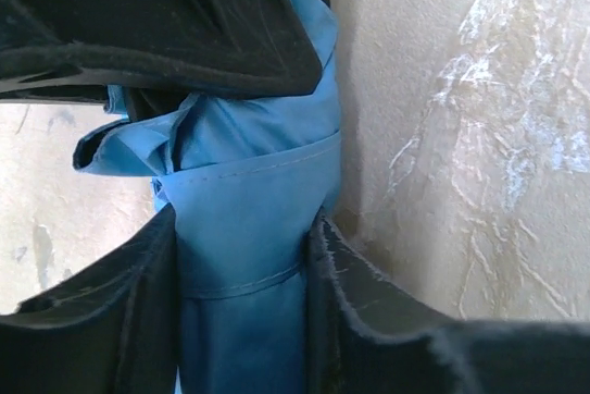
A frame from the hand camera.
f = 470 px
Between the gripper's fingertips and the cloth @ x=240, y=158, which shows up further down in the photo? The gripper's fingertips are further down in the photo.
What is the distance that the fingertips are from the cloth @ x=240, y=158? The cloth is 3.8 cm away.
